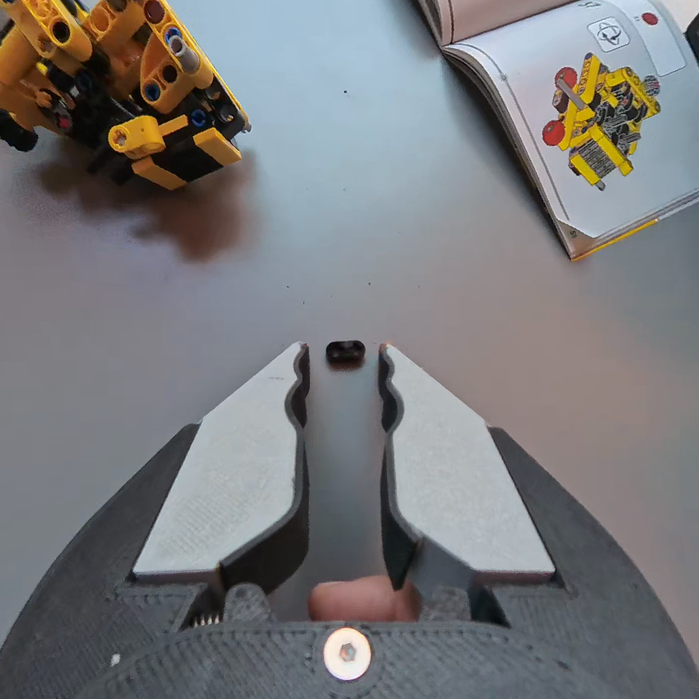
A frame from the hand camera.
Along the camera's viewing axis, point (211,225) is 17 cm out.
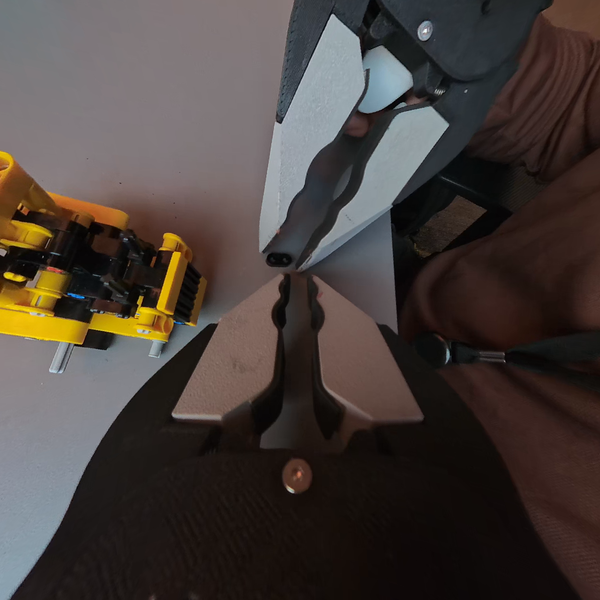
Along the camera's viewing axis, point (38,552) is 10 cm out.
